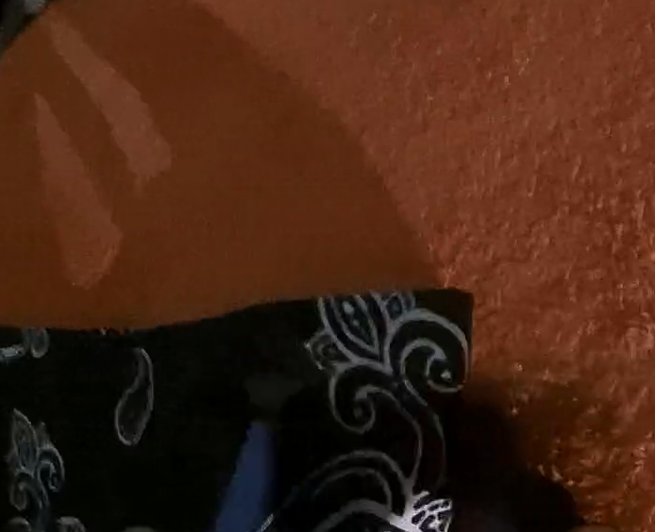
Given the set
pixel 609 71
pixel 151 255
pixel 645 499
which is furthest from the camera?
pixel 151 255

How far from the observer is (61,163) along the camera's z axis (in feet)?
0.876

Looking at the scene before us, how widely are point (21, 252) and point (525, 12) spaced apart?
9.60 inches

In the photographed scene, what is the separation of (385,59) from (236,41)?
0.254 ft

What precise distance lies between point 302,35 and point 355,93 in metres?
0.044

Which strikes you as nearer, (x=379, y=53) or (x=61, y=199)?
(x=379, y=53)

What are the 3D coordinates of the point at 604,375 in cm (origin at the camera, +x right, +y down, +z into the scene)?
(5.7, 2.3, 10.8)

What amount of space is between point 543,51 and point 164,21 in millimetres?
196

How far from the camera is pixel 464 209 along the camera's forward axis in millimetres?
140

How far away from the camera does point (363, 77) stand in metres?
0.175

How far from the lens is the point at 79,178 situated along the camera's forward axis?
25.0 centimetres

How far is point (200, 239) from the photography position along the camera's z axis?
7.40 inches

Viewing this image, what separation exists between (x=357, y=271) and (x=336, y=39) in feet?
0.291

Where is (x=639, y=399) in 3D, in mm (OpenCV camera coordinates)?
(62, 27, 103)

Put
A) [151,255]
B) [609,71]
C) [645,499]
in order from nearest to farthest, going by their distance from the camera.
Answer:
[645,499]
[609,71]
[151,255]

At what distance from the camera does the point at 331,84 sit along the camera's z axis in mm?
182

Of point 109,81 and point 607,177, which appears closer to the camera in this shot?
point 607,177

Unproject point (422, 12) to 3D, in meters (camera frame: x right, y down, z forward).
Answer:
(0.030, -0.082, 0.173)

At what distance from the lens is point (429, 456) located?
0.353 feet

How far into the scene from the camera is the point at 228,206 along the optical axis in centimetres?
18.6

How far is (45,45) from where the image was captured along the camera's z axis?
1.161ft

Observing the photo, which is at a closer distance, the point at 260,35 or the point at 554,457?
the point at 554,457

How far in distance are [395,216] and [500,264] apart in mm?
32
